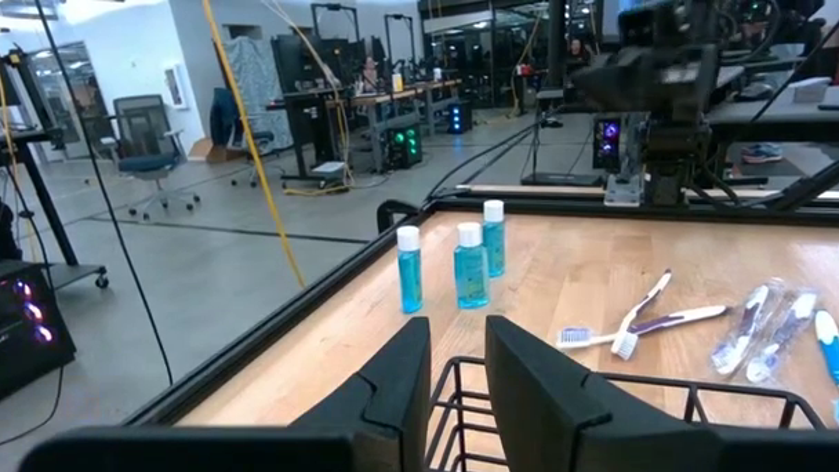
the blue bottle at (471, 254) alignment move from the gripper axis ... 1.9 in right / 4.0 in down.
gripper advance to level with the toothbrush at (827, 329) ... 9.1 in.
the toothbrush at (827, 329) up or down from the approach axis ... Down.
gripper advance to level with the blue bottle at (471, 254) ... 13.0 in.
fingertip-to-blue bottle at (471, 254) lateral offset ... 1.9 in right.
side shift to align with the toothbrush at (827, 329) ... 13.2 in right.
